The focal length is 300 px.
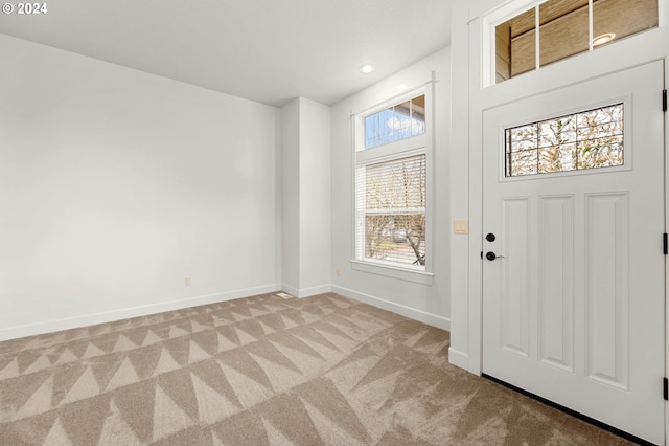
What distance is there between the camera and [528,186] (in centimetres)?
210

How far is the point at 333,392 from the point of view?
2139 mm

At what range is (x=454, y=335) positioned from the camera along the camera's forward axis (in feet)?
8.27

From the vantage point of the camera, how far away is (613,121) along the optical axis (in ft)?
5.83

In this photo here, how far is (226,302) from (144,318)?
1.02 meters

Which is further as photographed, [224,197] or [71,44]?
[224,197]

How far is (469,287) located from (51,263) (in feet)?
13.8

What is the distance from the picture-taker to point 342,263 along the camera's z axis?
474cm

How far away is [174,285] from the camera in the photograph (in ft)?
13.2

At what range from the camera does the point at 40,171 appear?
10.4ft

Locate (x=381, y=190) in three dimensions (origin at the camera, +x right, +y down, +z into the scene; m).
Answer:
(0.65, -0.46, 4.22)

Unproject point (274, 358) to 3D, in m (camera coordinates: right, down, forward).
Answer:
(-0.53, 1.19, 2.64)

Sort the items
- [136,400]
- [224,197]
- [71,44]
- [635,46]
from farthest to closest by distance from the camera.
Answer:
[224,197], [71,44], [136,400], [635,46]

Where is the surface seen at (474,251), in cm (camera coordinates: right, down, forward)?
(112, 23, 240)

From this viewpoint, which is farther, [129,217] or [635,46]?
[129,217]

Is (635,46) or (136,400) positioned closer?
(635,46)

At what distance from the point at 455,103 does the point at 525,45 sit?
1.92 feet

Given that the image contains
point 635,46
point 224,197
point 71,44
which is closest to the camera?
point 635,46

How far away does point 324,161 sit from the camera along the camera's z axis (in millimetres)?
4867

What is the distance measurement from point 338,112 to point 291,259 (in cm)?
246

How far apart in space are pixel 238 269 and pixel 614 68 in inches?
176

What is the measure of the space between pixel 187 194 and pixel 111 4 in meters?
2.13

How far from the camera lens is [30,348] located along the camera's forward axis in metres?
2.84
